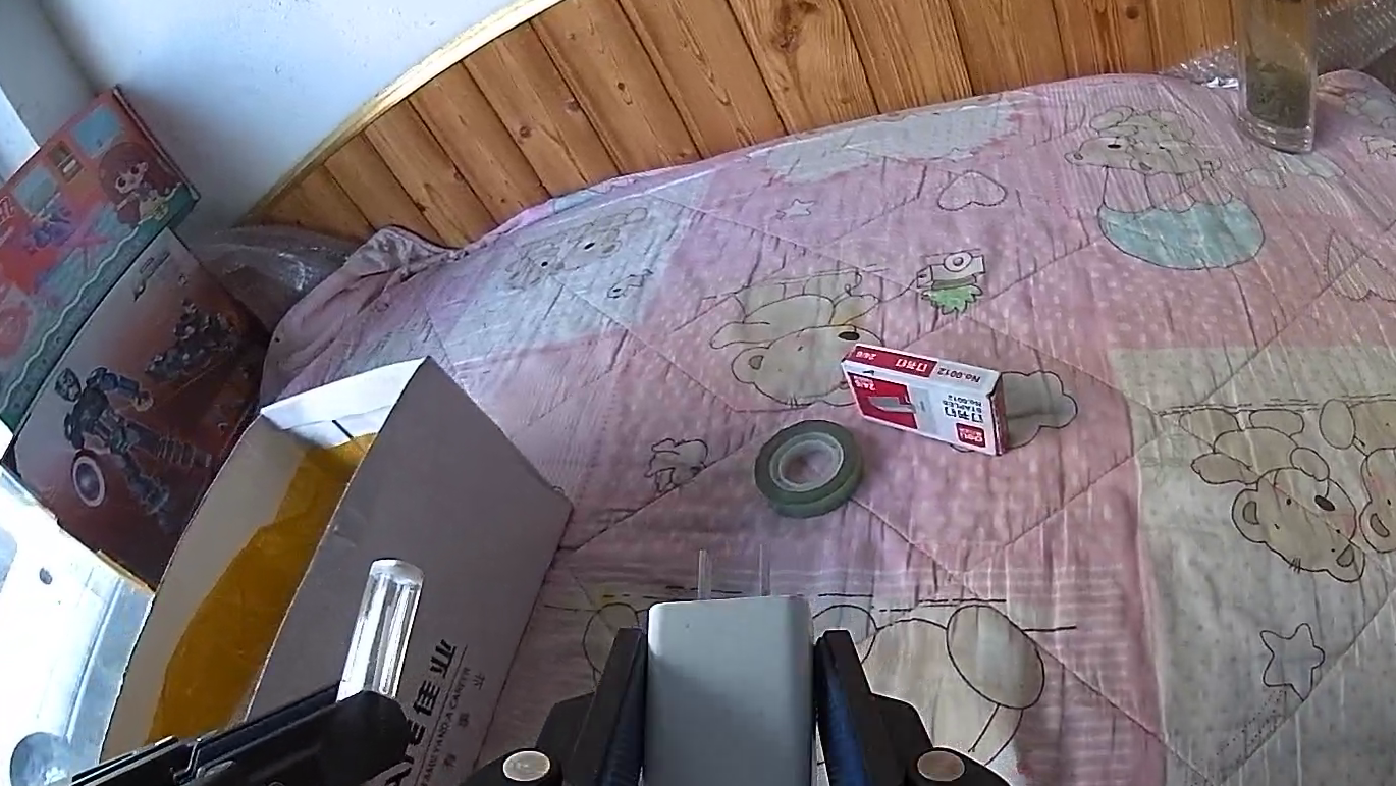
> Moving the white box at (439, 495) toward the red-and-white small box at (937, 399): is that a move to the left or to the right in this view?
right
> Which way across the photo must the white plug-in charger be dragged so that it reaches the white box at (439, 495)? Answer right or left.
left
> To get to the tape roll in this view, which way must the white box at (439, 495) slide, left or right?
right
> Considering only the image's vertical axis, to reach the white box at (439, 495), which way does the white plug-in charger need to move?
up
